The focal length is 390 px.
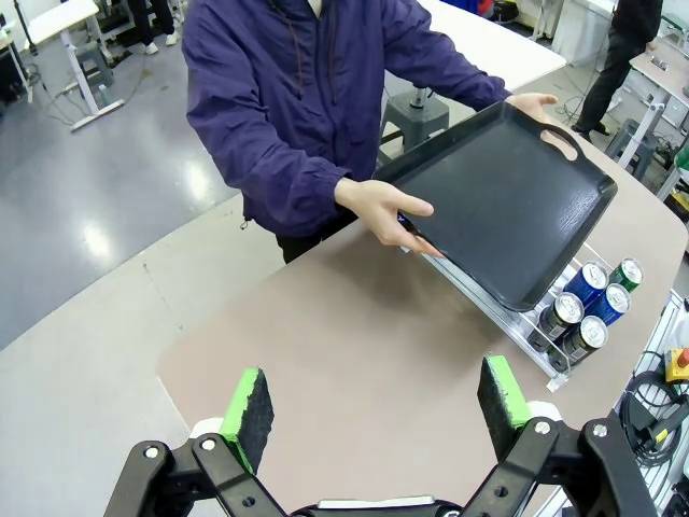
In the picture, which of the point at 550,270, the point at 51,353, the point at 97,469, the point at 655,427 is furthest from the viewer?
the point at 51,353

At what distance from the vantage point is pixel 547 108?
2.527m

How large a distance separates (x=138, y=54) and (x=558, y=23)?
428.1cm

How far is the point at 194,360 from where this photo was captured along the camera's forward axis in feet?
1.940

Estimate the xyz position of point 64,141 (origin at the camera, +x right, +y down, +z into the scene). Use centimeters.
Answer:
(-208.2, -90.2, 228.2)

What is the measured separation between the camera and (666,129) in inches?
99.84

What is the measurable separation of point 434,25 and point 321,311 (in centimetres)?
131.0

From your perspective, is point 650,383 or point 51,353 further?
point 51,353

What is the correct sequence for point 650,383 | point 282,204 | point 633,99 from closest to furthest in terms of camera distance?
point 282,204 < point 650,383 < point 633,99

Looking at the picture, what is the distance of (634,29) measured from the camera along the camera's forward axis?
1.364m

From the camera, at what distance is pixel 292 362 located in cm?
59.5

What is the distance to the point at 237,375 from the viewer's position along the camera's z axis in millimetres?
581

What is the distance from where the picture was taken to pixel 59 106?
2587 millimetres

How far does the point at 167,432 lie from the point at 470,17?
2.138 m

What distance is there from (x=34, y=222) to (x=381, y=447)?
95.73 inches

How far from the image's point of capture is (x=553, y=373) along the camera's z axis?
57.4 centimetres

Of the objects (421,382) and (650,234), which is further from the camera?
(650,234)

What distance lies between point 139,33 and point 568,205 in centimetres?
377.1

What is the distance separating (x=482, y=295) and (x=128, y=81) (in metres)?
3.313

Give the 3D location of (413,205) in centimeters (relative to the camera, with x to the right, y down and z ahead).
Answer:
(8.8, -7.2, 48.3)

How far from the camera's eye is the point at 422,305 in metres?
0.650

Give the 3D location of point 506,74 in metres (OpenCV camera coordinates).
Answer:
(0.547, -0.631, 1.129)

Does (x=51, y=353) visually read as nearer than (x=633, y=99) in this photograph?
Yes
